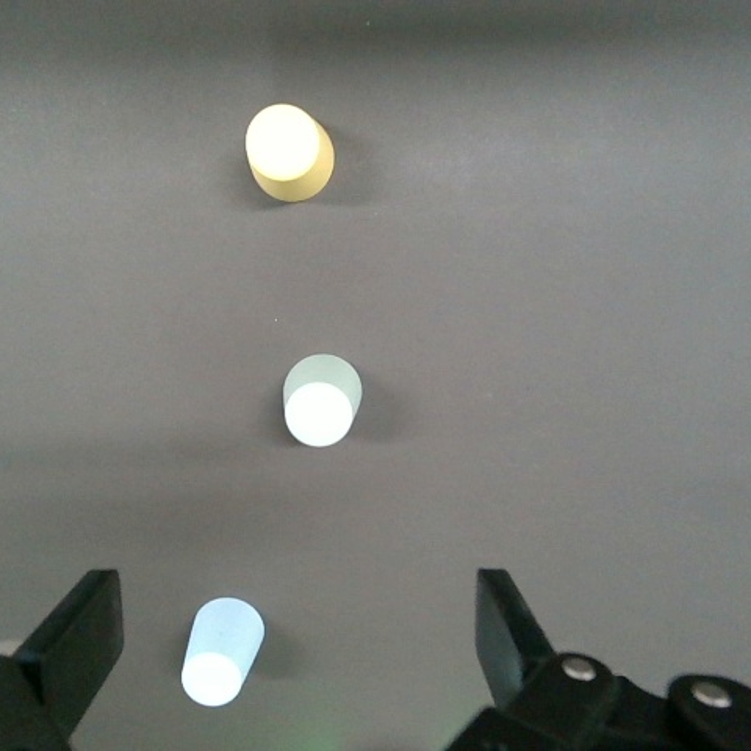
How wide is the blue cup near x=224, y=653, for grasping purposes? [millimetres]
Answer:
Approximately 66 mm
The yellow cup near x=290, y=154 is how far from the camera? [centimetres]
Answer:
Approximately 46.7 cm
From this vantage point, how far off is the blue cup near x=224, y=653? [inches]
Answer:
Approximately 22.4 in
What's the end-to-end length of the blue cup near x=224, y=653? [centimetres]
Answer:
Approximately 10.5 cm
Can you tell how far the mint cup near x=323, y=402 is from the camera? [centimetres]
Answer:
Approximately 49.0 cm
